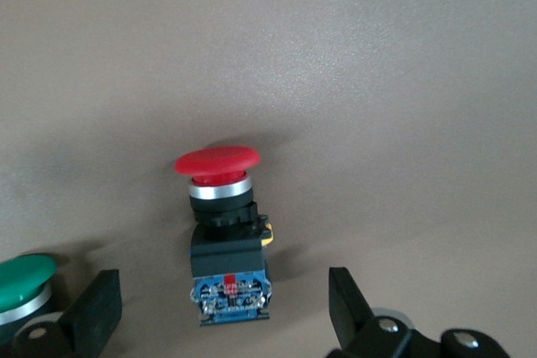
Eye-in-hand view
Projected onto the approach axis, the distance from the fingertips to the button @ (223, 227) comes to 9 millimeters.
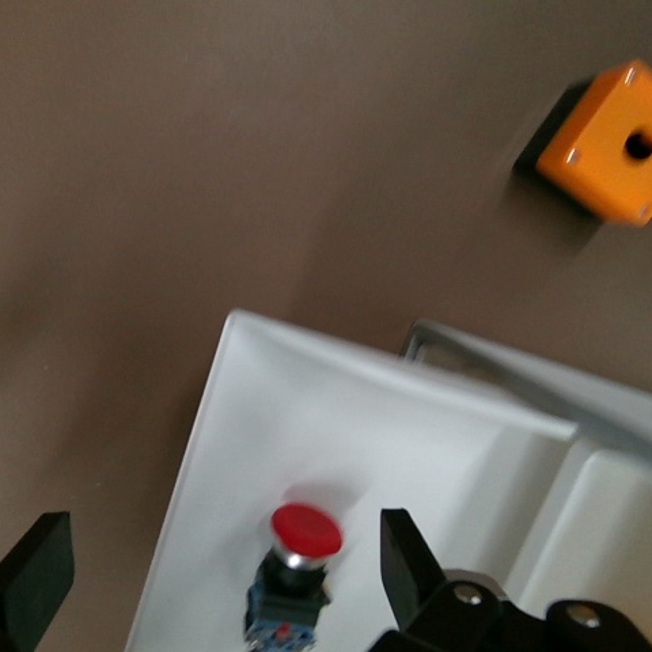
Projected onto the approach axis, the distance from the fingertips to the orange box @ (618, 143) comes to 196 millimeters.
